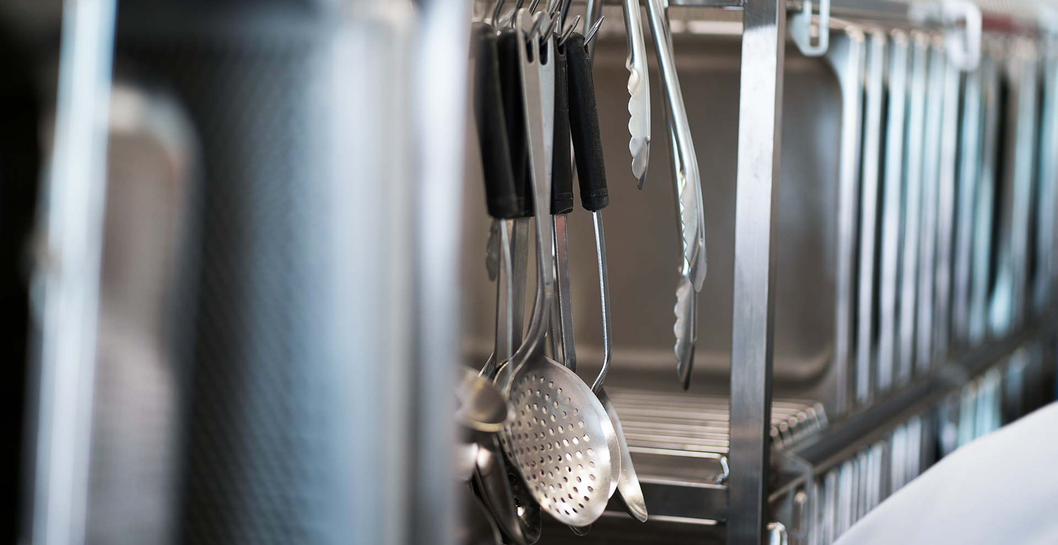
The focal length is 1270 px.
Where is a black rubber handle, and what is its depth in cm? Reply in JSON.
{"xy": [493, 127], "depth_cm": 79.9}
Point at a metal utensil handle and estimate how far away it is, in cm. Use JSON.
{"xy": [539, 171], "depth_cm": 85.4}
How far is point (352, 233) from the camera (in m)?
0.620
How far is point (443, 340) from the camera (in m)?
0.634
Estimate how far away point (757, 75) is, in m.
1.020
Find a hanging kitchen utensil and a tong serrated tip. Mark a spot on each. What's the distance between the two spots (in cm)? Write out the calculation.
Hanging kitchen utensil: at (538, 378), depth ≈ 92.2 cm
Tong serrated tip: at (685, 328), depth ≈ 96.9 cm
Difference across the image ≈ 11.8 cm
Depth difference = 96.9 - 92.2 = 4.7 cm
Distance = √(difference across the image² + depth difference²) = √(11.8² + 4.7²) = 12.7 cm
